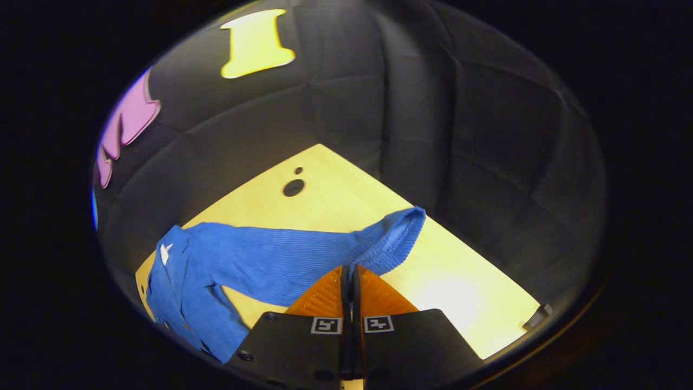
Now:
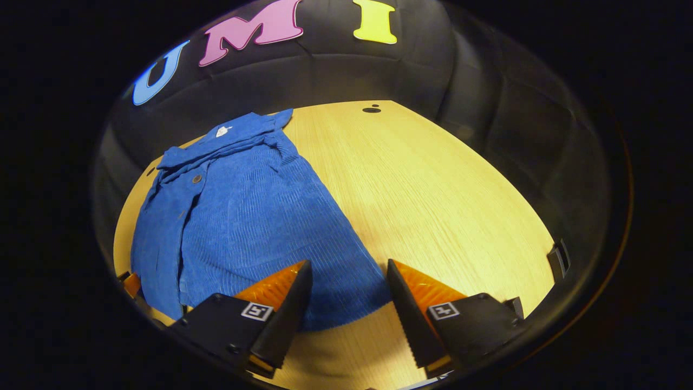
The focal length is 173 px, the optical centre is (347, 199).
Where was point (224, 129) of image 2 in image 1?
[164, 249]
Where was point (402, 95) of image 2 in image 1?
[330, 131]
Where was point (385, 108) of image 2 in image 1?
[311, 171]
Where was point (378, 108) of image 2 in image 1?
[301, 178]
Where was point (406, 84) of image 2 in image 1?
[329, 114]
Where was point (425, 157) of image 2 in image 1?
hidden
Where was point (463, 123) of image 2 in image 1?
[417, 134]
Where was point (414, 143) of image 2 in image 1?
hidden
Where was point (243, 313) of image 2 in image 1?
on the gripper
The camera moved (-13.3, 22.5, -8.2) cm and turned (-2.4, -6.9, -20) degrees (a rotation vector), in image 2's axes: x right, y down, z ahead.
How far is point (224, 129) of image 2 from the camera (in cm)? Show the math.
In image 1: (164, 249)
Lens distortion: too large to triangulate
Depth by eye ~ 42.1 cm
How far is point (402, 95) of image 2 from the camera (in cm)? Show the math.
In image 1: (330, 131)
Lens distortion: too large to triangulate
Depth by eye ~ 55.3 cm
